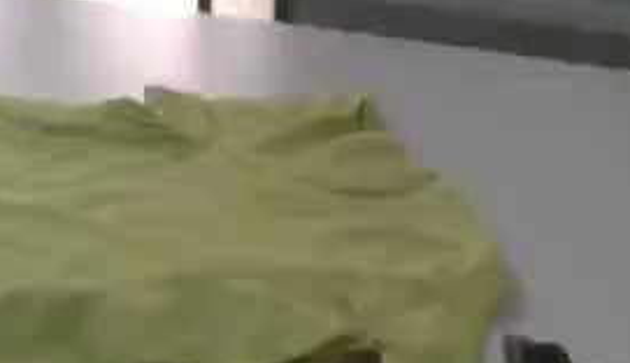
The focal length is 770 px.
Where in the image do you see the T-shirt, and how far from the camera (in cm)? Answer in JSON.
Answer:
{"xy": [29, 250], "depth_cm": 37.6}

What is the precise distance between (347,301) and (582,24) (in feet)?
3.169

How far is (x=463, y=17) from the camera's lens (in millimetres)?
1531

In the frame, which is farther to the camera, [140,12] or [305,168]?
[140,12]

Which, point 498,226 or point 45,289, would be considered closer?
point 45,289

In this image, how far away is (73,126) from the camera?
19.24 inches

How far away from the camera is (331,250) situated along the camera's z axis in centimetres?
38.5

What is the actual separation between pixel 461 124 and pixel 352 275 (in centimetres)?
21.7

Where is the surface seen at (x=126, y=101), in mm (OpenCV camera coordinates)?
(-115, -50, 507)

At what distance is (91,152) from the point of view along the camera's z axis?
0.473m

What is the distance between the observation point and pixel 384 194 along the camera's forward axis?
0.438 metres

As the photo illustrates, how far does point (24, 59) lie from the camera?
606 millimetres

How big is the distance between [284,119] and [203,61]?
0.146 metres

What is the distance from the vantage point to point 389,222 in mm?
410

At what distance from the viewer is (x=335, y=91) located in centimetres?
58.4

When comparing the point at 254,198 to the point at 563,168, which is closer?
the point at 254,198

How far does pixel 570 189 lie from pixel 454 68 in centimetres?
21.6

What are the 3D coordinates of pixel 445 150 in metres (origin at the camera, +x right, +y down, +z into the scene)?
(0.087, -0.020, 0.499)
